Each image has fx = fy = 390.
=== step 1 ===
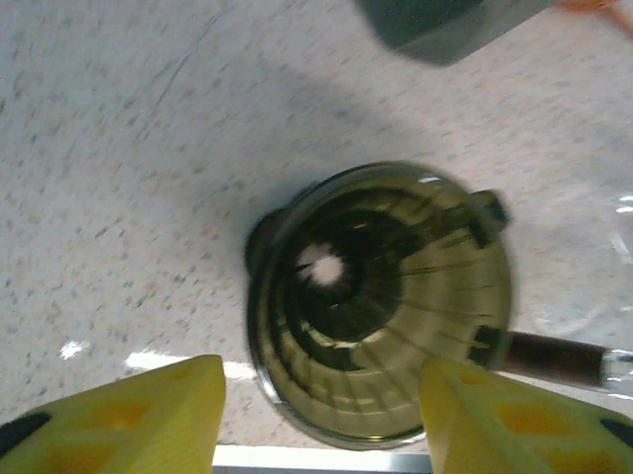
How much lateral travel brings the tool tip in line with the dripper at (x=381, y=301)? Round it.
Approximately 0.03 m to the right.

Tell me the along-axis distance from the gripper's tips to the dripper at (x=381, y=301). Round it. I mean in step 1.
0.10 m ahead.

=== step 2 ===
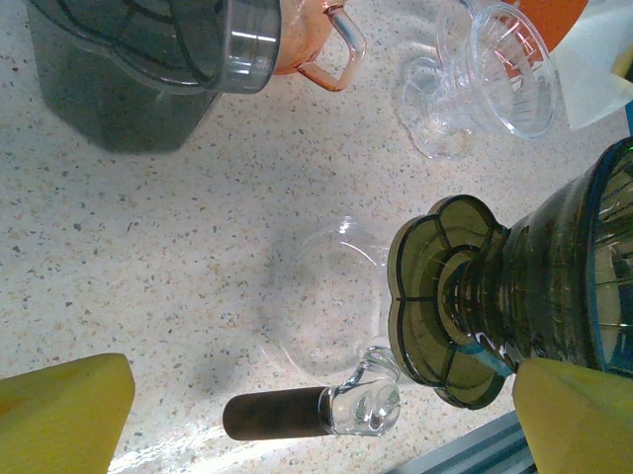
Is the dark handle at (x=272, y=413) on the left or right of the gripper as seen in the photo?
It's left for the dark handle at (x=272, y=413).

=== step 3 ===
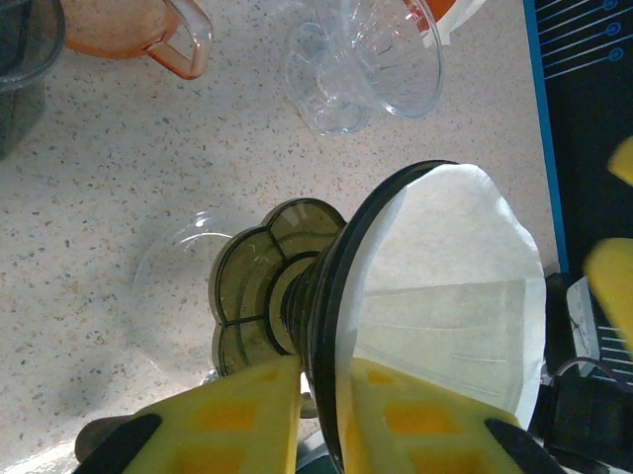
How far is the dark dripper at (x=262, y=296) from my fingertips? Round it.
The dark dripper at (x=262, y=296) is 0.07 m away.

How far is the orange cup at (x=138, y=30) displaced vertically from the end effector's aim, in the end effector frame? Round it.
Nudge it 0.08 m up.

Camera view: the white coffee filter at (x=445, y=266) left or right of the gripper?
Going by the photo, right.

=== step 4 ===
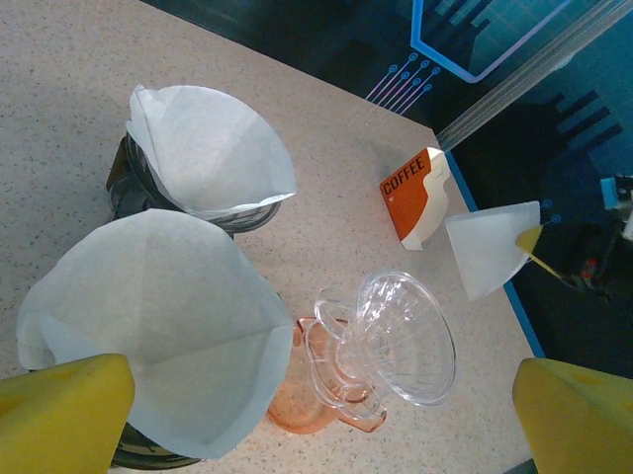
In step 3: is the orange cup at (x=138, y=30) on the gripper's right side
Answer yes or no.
No.

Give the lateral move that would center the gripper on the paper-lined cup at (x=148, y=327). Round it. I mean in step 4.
Just about 0.09 m to the left.

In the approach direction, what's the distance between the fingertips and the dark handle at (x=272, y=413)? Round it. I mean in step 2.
Around 0.05 m forward.

